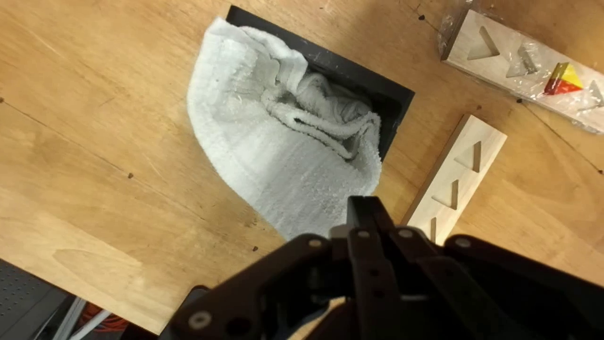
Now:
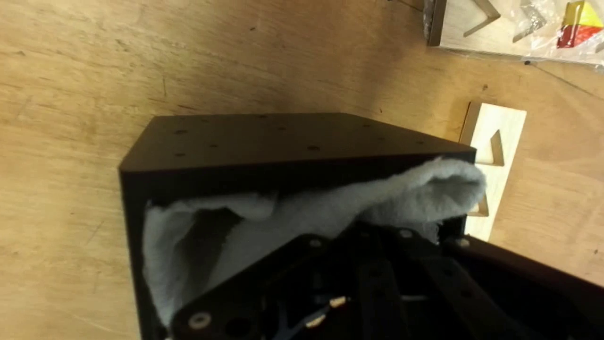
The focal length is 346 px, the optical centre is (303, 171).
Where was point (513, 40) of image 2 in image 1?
[506, 76]
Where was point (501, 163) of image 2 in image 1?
[477, 170]
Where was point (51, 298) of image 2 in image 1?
[135, 134]
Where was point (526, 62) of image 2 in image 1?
[518, 100]
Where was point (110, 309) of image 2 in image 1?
[165, 159]
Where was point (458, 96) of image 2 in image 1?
[455, 106]
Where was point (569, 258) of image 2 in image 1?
hidden
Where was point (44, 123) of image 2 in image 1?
[179, 22]
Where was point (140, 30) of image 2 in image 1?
out of view
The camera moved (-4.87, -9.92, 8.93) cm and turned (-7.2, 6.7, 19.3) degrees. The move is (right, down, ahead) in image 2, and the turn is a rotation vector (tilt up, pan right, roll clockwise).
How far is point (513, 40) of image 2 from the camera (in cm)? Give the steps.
In image 1: (506, 76)
Lens distortion: small
Without the rotation = (506, 76) rotated by (7.2, -6.7, -19.3) degrees = (416, -22)
Shift in x = 416 - 513 = -97 px
Pixels from centre = 416 - 303 = 113 px
Depth = (focal length * move right - pixels from centre * move ahead) / shift = (346 * (-4.87) - 113 * 8.93) / (-97) = (-1685.02 - 1009.09) / (-97) = -2694.11 / (-97) = 27.8 cm
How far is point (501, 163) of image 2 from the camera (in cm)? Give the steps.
In image 1: (477, 170)
Lens distortion: small
Without the rotation = (477, 170) rotated by (7.2, -6.7, -19.3) degrees = (415, 79)
Shift in x = 415 - 501 = -86 px
Pixels from centre = 415 - 303 = 112 px
Depth = (focal length * move right - pixels from centre * move ahead) / shift = (346 * (-4.87) - 112 * 8.93) / (-86) = (-1685.02 - 1000.16) / (-86) = -2685.18 / (-86) = 31.2 cm
